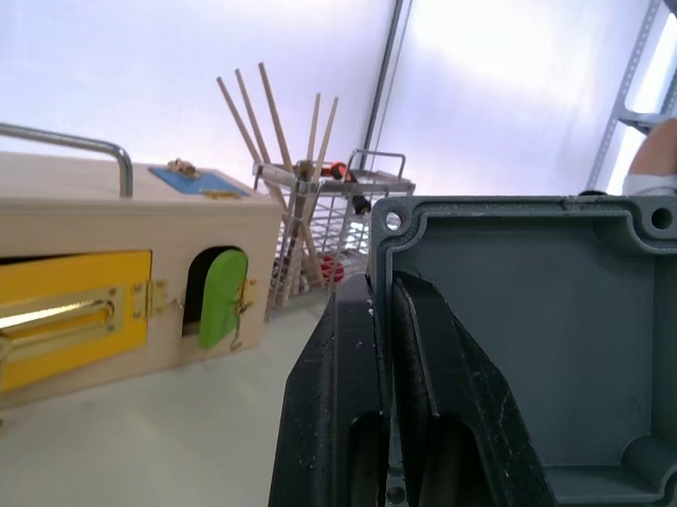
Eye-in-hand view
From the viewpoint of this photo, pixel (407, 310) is 7.7 cm away.
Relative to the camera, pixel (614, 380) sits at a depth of 10.6 cm.
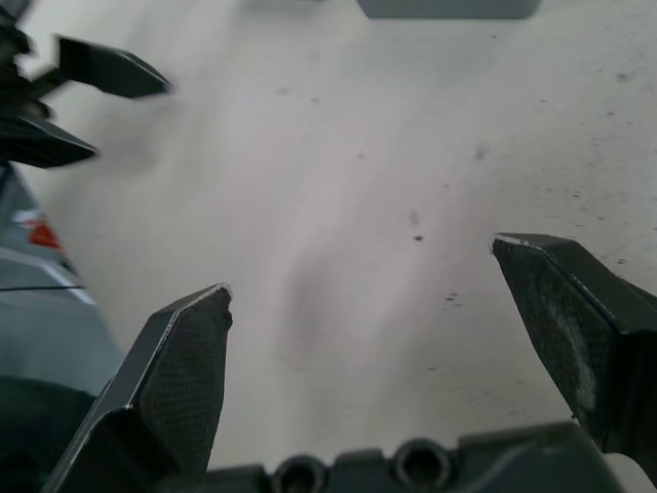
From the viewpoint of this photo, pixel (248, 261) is 15.6 cm away.
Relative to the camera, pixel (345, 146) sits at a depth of 15.4 cm.
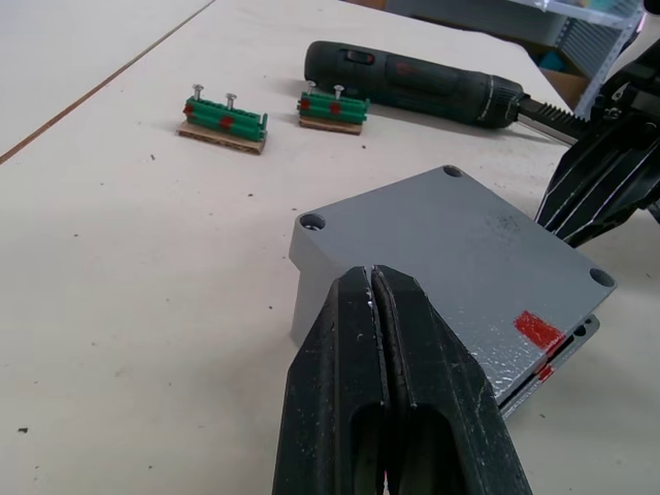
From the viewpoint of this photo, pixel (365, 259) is 11.5 cm away.
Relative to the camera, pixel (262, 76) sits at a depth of 31.2 cm.
